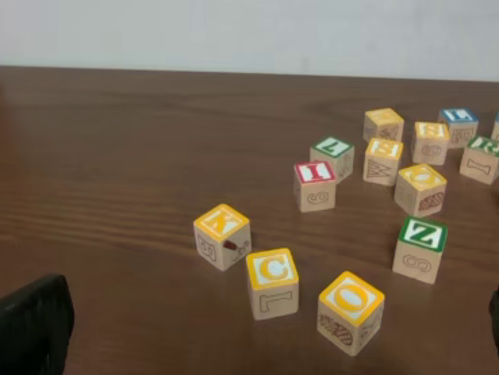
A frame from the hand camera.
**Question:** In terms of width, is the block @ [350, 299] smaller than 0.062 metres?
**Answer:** yes

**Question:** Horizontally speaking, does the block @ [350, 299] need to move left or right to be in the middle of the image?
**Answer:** left

